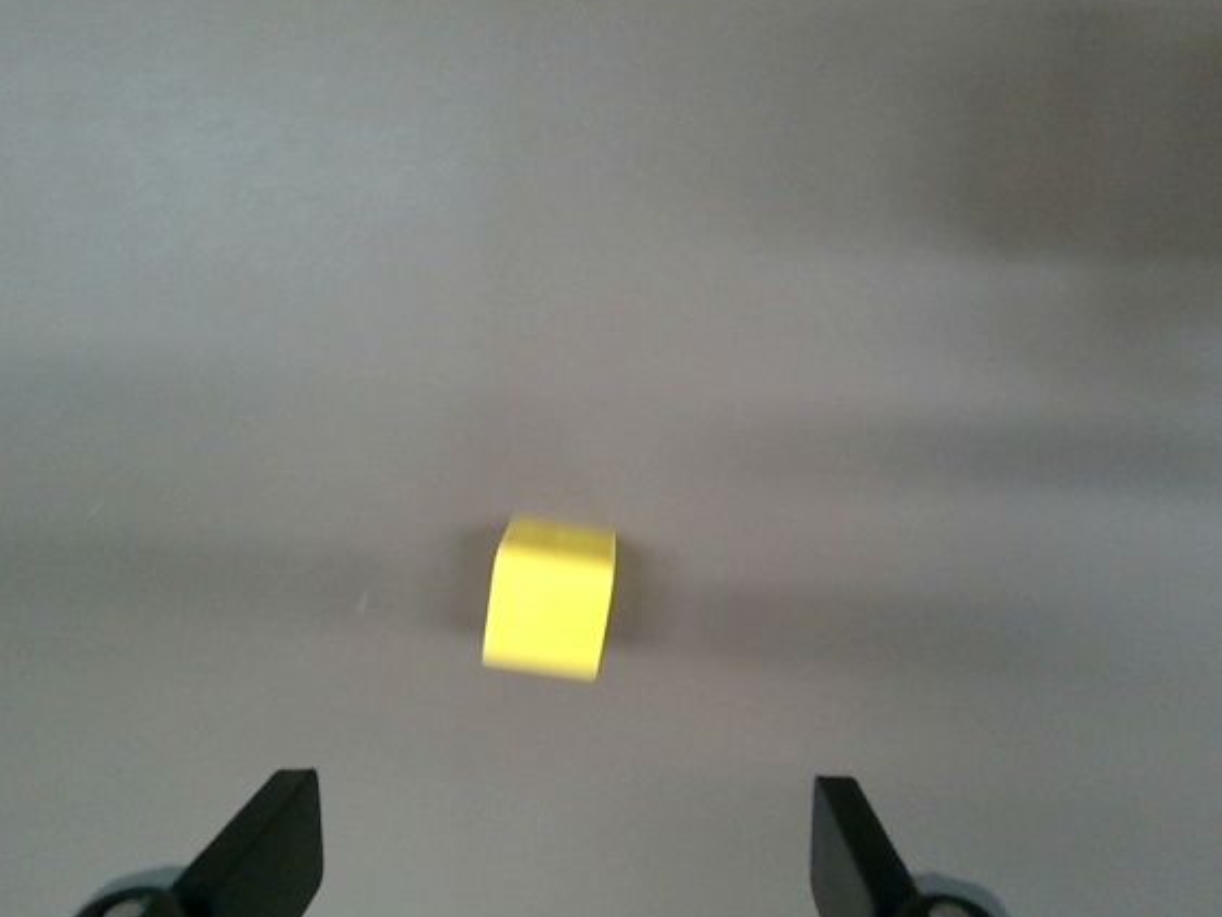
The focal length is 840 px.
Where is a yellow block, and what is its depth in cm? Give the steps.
Pixel: (553, 569)
Endpoints: (490, 589), (608, 606)
Span in pixels = √((608 − 490)² + (606 − 589)²) = 119 px
True span ≈ 5.0 cm
Distance = focal length × true span / span in pixels = 840 × 5.0 / 119 = 35.3 cm
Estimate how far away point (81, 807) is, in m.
0.43
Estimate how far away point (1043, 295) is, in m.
0.37
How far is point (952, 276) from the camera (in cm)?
36.7
